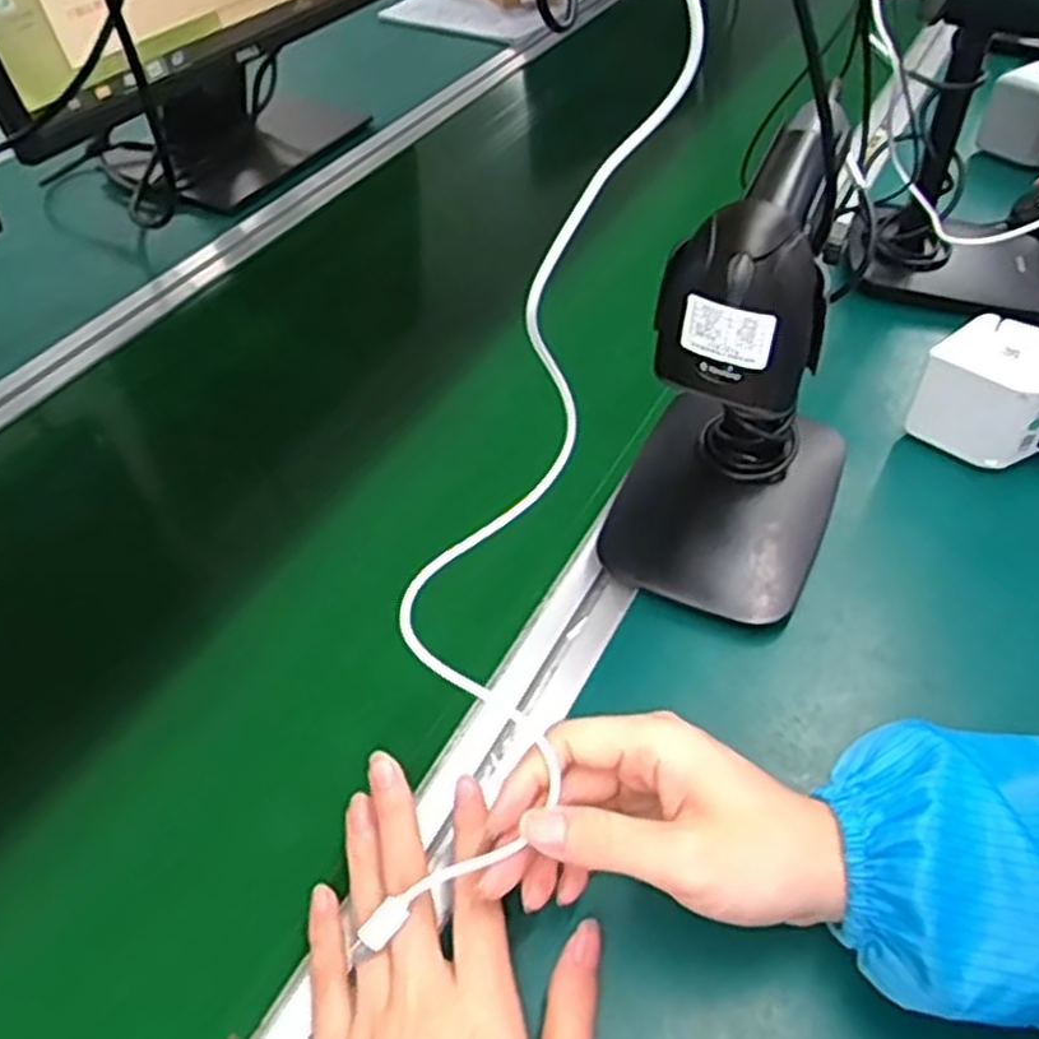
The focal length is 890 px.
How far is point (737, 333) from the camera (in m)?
0.408
